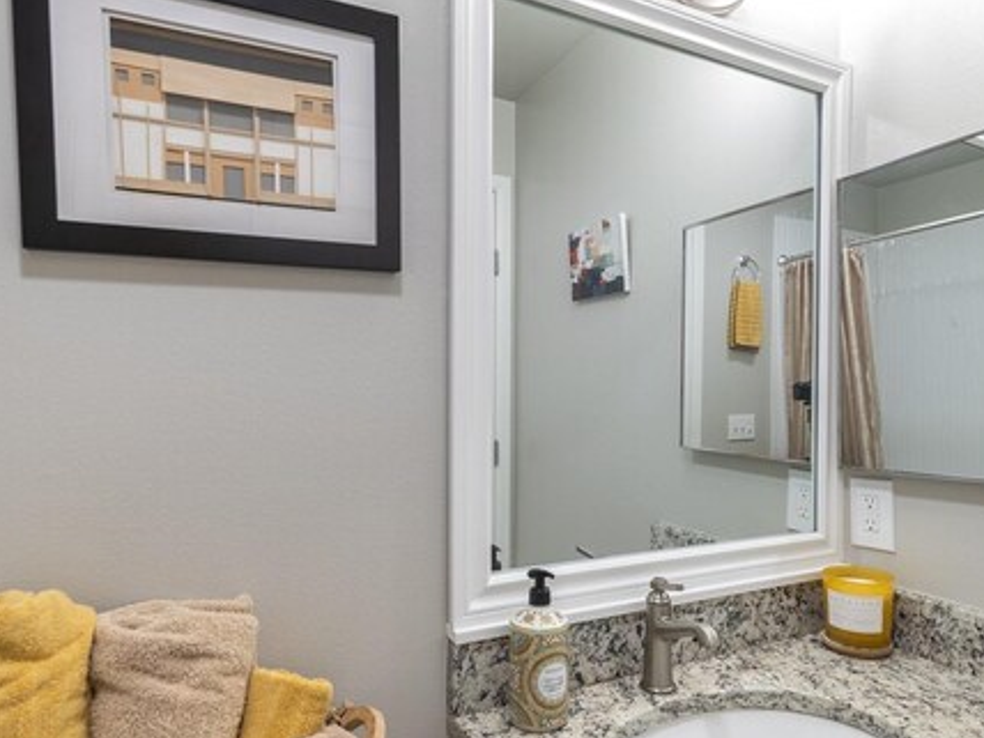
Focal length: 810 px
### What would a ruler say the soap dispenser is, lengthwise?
0.201 m.

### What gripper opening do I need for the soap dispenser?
0.078 m.

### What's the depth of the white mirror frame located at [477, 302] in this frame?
1.068 m.

